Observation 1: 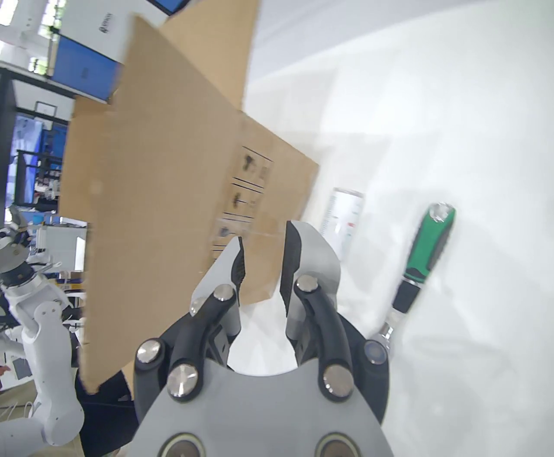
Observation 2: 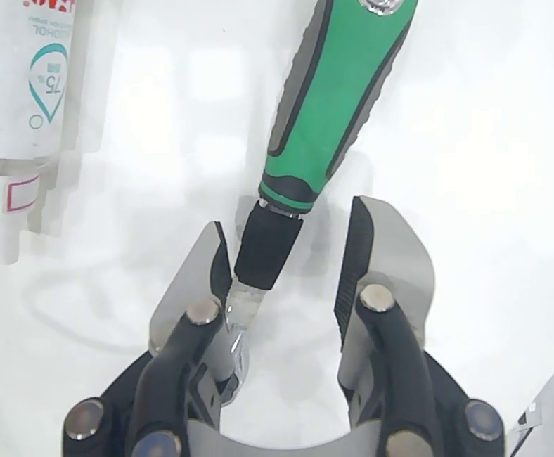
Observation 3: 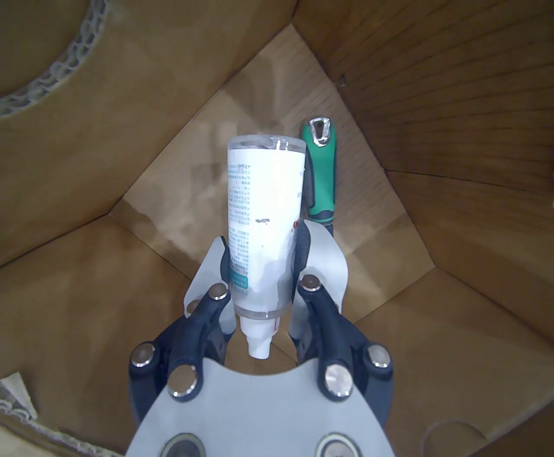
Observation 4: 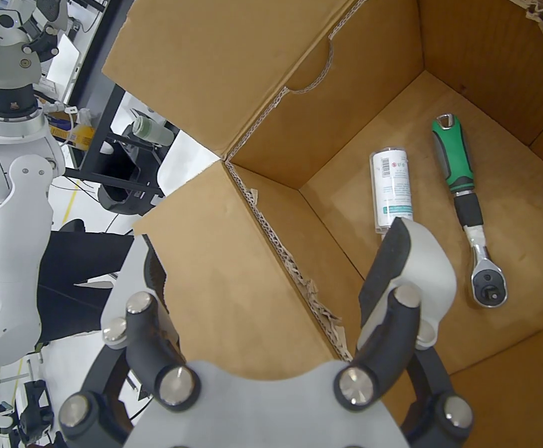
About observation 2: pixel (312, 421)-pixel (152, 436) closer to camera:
pixel (152, 436)
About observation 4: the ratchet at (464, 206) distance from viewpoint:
237 mm
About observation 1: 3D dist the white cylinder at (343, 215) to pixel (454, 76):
204 mm
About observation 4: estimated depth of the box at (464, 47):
190 mm
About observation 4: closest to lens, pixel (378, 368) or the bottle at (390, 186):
pixel (378, 368)
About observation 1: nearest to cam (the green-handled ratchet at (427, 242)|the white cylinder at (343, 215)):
the green-handled ratchet
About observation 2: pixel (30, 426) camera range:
223 mm
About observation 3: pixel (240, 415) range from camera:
56 mm
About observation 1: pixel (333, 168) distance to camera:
309 mm
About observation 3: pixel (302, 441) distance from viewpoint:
53 mm
